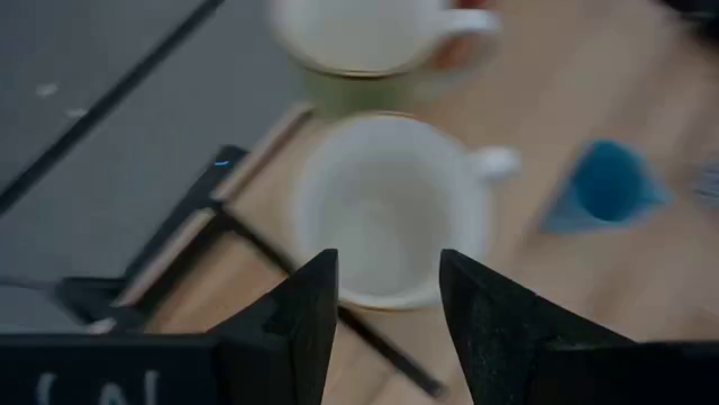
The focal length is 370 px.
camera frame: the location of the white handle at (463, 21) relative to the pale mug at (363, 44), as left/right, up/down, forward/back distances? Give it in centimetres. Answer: Right by 5.8 cm / up by 2.2 cm / forward by 2.1 cm.
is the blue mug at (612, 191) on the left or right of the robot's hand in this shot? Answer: Right.
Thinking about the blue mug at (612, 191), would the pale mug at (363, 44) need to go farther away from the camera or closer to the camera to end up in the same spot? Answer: Farther.
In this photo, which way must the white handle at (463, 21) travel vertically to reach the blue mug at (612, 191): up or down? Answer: Down.
